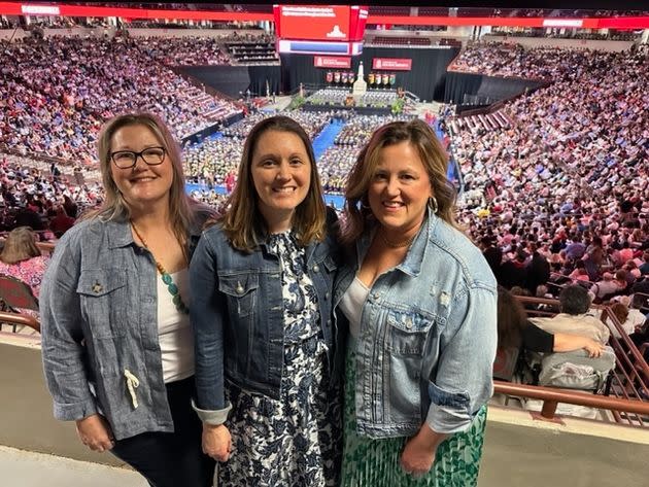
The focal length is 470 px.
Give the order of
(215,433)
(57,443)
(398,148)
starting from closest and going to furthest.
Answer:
(398,148) → (215,433) → (57,443)

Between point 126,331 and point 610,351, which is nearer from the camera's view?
point 126,331

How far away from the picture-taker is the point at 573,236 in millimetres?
7570

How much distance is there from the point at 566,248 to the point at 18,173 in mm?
12699

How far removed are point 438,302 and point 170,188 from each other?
0.79 meters

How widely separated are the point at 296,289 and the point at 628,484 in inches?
60.8

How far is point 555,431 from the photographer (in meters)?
1.73

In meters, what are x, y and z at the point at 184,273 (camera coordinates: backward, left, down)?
(-1.31, 0.39, 0.08)

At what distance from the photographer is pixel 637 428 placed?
5.65 feet

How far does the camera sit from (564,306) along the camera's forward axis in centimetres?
231

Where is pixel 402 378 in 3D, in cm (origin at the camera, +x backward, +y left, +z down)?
(-121, -20, 35)

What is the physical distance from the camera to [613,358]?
1.86m

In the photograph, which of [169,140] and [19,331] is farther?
[19,331]

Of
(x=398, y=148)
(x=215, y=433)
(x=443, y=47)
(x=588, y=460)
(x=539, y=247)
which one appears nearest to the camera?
(x=398, y=148)

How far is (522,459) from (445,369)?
3.23 feet

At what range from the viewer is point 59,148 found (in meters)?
15.6

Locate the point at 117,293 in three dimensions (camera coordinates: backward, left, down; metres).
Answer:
(-1.24, 0.54, 0.13)

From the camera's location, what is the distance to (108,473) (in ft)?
7.16

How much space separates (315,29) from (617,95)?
1219cm

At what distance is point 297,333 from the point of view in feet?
4.11

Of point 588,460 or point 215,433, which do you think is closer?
point 215,433

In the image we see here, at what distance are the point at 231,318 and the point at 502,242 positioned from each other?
6.55 m

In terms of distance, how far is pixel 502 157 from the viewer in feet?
54.3
